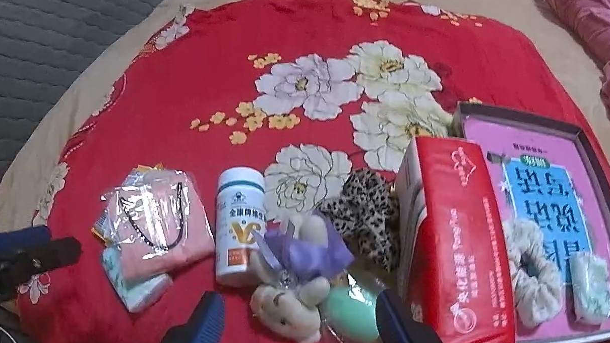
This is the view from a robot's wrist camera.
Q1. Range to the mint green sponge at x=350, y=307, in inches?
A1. Approx. 8.9 inches

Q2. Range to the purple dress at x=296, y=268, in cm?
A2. Approx. 21.4 centimetres

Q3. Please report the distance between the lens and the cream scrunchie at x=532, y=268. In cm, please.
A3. Approx. 24.4 centimetres

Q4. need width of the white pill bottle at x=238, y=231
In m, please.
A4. Approx. 0.047 metres

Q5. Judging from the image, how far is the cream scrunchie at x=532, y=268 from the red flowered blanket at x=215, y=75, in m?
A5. Approx. 0.524 metres

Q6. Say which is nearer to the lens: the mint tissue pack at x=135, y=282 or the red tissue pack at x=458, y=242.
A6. The red tissue pack

